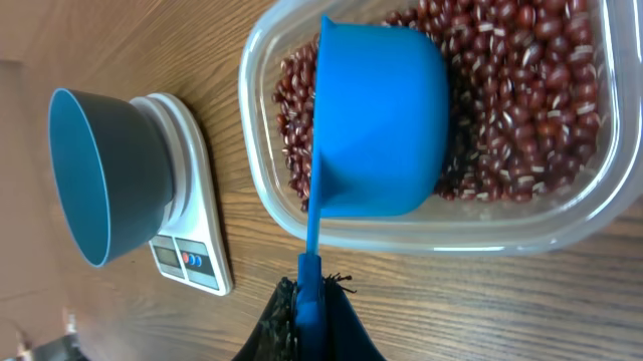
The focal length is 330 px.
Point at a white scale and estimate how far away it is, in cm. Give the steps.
Position in the image: (188, 251)
Opposite edges: (158, 93), (195, 287)
Span in the image = sqrt((195 - 158)**2 + (287 - 93)**2) = 197 px
Actual span ~ 21.8 cm
Depth = focal length * actual span / span in the image = 330 * 21.8 / 197 = 36.5 cm
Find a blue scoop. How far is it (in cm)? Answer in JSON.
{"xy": [380, 129], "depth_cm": 11.0}
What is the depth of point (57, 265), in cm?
91.2
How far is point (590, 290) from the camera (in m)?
0.149
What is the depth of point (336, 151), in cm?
11.1
